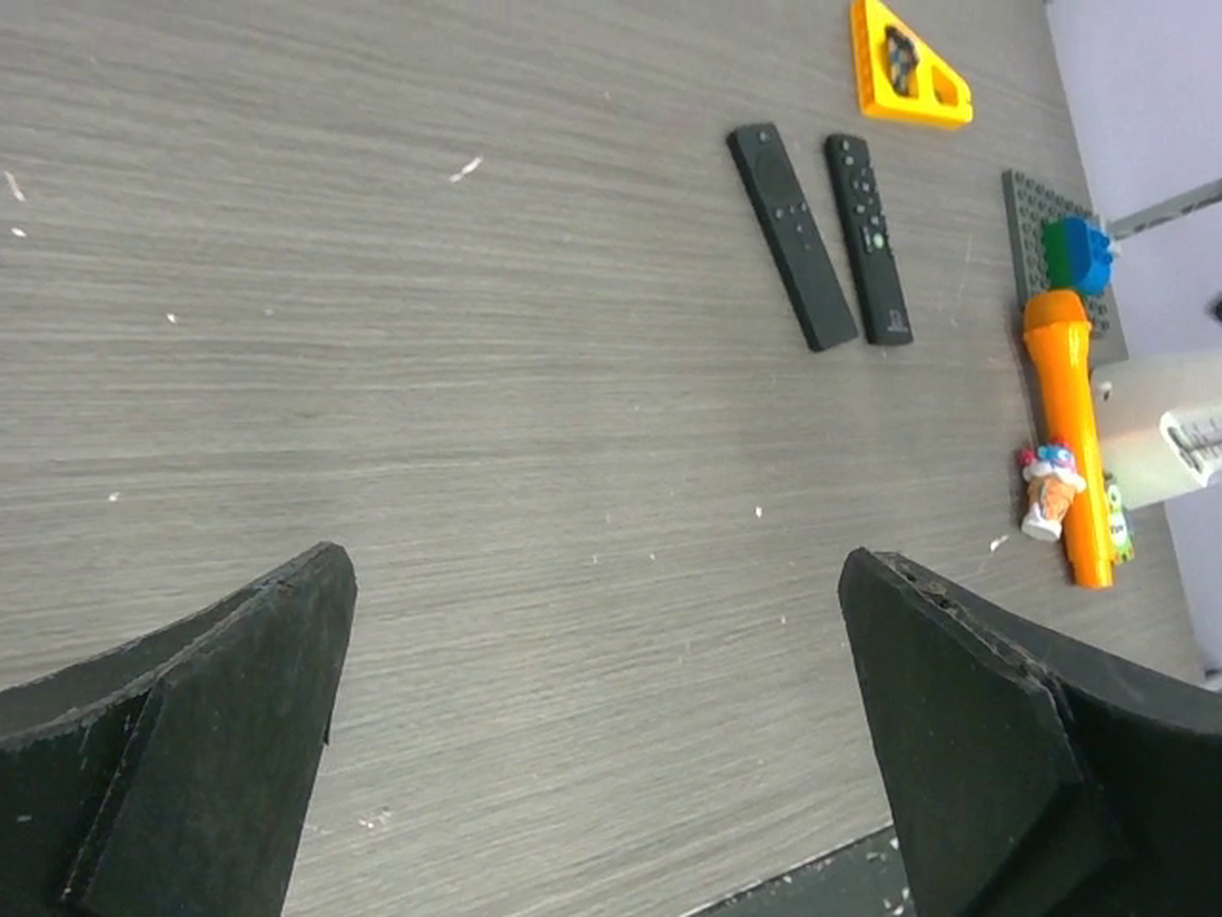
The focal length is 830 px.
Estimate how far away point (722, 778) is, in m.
0.42
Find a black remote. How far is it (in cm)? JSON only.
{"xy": [757, 138], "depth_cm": 52.2}
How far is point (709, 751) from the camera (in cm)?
41.9
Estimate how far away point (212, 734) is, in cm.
9.3
